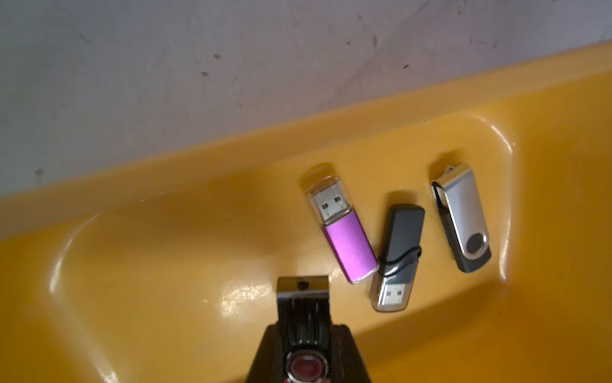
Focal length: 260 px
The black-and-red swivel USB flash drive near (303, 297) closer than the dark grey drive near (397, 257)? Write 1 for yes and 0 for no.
1
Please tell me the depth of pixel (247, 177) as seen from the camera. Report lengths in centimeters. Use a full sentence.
In camera coordinates, pixel (247, 177) has a depth of 10.8 cm.
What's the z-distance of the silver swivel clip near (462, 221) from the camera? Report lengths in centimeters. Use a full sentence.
The estimated depth of the silver swivel clip near (462, 221) from the camera is 12.4 cm.
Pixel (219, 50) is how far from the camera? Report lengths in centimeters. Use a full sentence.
The camera sees pixel (219, 50) at a depth of 9.7 cm.
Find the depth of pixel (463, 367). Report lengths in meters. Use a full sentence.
Seen from the camera, pixel (463, 367) lies at a depth of 0.152 m.
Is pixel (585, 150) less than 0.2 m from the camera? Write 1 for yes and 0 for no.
1
